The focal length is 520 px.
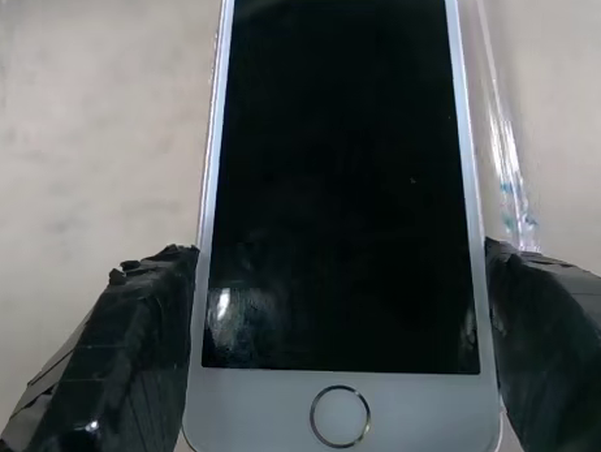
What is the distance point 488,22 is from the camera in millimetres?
135

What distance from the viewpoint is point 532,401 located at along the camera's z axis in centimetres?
7.8

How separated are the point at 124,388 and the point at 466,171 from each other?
0.077 m

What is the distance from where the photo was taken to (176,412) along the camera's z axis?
0.083 meters

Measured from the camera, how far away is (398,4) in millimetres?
121

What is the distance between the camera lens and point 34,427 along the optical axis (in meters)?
0.056

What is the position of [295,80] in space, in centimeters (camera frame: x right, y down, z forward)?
(-0.1, -3.3, 11.5)

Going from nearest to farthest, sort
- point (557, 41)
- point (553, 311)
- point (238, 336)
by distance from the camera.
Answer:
1. point (553, 311)
2. point (238, 336)
3. point (557, 41)

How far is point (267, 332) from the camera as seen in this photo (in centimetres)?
9.7

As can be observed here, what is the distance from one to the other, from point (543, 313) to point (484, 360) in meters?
0.021

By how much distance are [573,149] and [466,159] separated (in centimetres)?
3.6

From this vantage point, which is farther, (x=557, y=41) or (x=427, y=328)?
(x=557, y=41)

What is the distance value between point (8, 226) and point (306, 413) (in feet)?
0.269

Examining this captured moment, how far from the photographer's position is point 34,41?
0.134 meters

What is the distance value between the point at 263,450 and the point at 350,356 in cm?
2.3

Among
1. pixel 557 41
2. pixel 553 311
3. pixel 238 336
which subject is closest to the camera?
pixel 553 311

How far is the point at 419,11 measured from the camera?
0.393ft

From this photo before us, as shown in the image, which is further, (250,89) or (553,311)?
(250,89)

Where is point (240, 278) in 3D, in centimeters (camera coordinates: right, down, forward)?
(-1.2, 1.0, 10.1)

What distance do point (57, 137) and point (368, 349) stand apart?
0.299 ft

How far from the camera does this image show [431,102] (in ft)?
0.365

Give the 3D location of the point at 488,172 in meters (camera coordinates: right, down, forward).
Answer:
(0.044, -0.013, 0.122)
